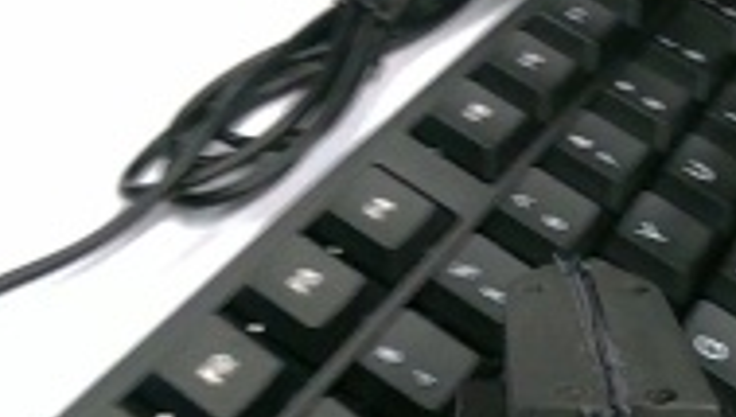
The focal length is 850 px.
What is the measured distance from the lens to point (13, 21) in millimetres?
207

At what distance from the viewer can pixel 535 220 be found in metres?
0.145

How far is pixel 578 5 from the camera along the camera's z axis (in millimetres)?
180

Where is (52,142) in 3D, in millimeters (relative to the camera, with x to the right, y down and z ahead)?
(-62, -13, 184)

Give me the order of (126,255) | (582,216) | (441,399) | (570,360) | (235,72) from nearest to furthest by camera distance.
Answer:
(570,360), (441,399), (582,216), (126,255), (235,72)

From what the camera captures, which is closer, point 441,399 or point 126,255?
point 441,399

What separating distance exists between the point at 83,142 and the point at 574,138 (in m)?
0.099

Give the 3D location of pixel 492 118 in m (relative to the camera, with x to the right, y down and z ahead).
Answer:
(0.024, -0.017, 0.159)

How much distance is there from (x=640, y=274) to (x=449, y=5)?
93mm

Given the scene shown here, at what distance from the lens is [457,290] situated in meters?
0.136

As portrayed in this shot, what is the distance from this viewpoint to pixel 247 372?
0.417 ft

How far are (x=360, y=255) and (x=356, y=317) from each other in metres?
0.012

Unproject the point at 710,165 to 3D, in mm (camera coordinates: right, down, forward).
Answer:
(65, -8, 155)

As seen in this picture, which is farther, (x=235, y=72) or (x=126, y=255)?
(x=235, y=72)

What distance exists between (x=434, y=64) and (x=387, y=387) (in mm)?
97

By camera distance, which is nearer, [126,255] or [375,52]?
[126,255]

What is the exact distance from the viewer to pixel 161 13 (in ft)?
0.688

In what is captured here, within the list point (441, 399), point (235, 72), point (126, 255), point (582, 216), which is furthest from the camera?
point (235, 72)

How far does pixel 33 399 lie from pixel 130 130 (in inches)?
2.41

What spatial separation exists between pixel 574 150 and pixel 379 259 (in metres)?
0.044

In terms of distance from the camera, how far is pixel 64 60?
7.83 inches

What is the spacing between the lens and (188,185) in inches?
6.63

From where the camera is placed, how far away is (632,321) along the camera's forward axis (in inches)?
3.29
